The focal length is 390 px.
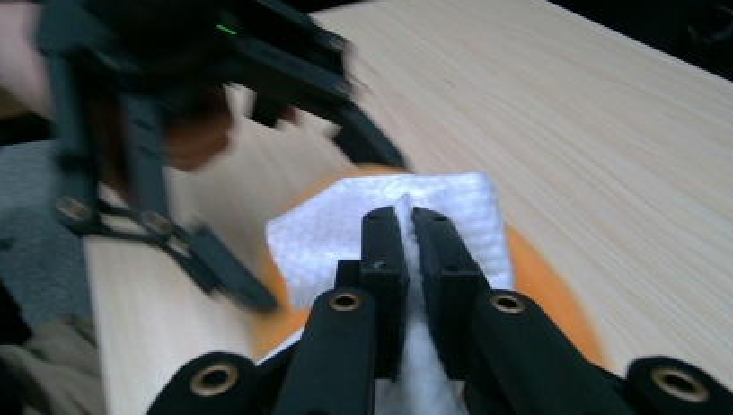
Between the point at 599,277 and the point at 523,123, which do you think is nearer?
the point at 599,277

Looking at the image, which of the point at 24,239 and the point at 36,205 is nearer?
the point at 24,239

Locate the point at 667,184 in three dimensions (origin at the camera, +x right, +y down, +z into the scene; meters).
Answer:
(0.234, -0.018, 0.302)

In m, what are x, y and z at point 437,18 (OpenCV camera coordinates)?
(0.090, -0.240, 0.498)

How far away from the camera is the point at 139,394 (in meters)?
0.196

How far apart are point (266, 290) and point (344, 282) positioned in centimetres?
4.1

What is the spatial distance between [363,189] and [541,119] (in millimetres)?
288

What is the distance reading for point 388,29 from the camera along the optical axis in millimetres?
476

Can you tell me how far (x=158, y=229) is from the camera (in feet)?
0.400

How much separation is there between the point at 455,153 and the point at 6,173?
5.226ft

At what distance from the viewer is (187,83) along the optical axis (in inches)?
5.94

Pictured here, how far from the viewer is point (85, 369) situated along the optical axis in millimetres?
299

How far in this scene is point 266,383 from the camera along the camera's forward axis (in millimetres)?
62

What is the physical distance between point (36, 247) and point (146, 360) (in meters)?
1.192

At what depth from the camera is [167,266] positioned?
0.247 m

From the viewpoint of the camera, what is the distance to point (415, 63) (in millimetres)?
420

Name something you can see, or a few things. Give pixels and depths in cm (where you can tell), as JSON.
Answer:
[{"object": "orange plush ball", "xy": [550, 299]}, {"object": "white wipe", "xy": [335, 232], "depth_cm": 12.1}]

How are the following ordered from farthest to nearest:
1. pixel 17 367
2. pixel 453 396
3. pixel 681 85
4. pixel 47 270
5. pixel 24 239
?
pixel 24 239, pixel 47 270, pixel 681 85, pixel 17 367, pixel 453 396
